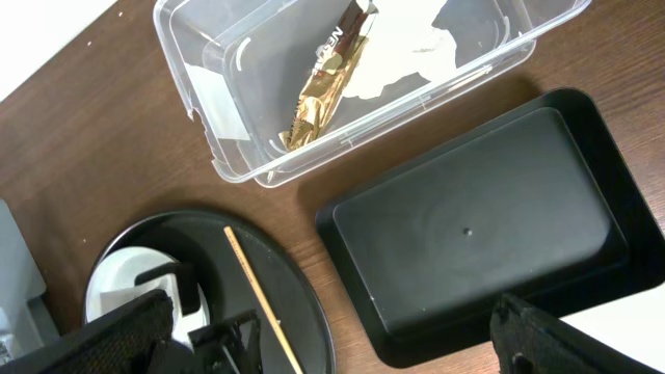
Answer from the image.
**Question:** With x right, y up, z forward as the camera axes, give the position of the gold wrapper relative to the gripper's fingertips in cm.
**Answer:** (1.0, 15.4, 20.6)

